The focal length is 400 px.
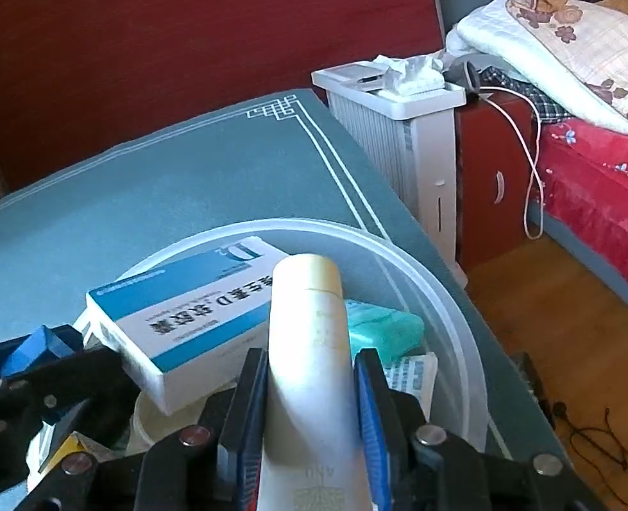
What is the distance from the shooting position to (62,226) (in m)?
0.38

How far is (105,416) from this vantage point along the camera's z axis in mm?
140

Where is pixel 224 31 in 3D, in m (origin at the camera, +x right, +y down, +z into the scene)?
(-0.281, -0.708, 1.080)

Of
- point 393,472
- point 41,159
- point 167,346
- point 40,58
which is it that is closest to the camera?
point 393,472

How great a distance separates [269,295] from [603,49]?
1365mm

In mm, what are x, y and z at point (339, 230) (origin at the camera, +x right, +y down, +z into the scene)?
(14, -13, 212)

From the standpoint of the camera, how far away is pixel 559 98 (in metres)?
1.01

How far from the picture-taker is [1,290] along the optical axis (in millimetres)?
315

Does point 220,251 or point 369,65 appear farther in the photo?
point 369,65

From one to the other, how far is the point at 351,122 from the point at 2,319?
3.061 feet

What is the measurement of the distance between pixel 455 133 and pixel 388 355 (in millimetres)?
854

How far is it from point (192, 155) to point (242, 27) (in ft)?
2.93

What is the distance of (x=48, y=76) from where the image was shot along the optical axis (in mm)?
945

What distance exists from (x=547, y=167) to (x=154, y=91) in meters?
1.26

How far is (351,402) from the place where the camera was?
0.10m

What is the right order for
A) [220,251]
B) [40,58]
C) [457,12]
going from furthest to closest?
[457,12]
[40,58]
[220,251]

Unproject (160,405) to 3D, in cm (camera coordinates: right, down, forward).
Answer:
(-5.3, 5.2, 12.3)

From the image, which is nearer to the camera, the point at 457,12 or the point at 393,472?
the point at 393,472

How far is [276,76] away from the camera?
1.21 meters

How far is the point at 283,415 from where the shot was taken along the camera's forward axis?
0.320 feet

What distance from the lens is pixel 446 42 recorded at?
1329mm

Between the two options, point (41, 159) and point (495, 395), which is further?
point (41, 159)

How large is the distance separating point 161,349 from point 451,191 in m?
0.94
